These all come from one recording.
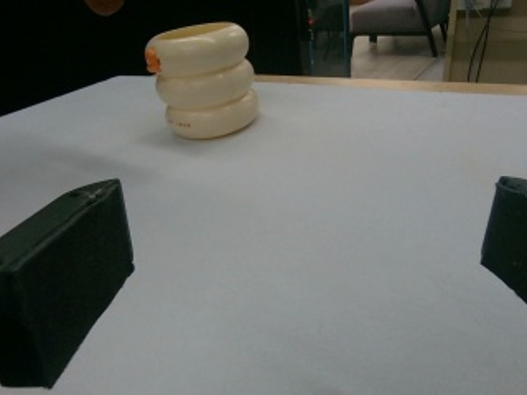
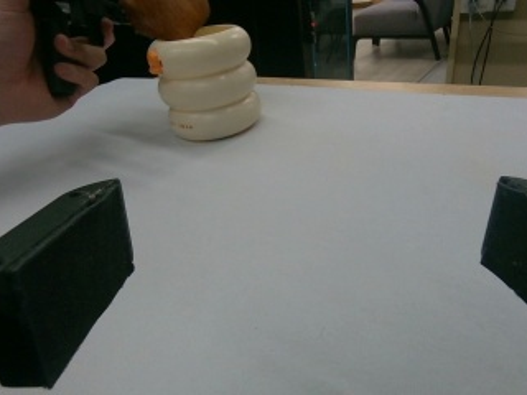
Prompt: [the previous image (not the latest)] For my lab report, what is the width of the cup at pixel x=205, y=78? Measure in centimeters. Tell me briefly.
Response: roughly 9.9 centimetres

